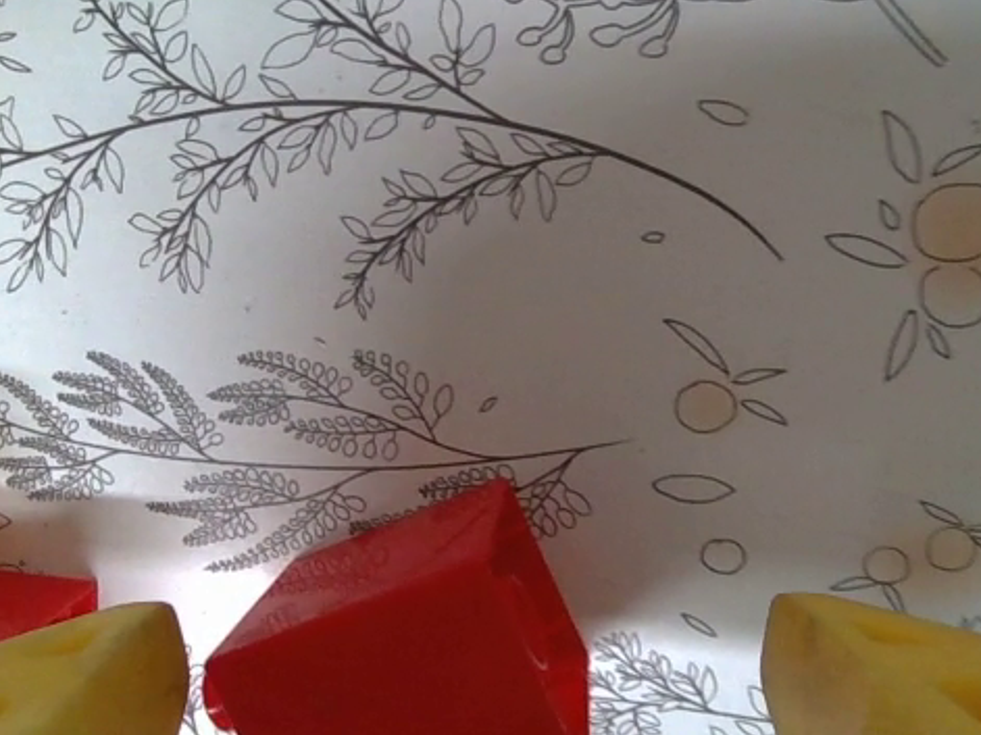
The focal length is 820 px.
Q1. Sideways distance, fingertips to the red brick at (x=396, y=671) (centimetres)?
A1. Around 0.9 centimetres left.

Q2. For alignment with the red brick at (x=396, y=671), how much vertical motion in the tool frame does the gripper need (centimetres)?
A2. Go 0.5 centimetres down.

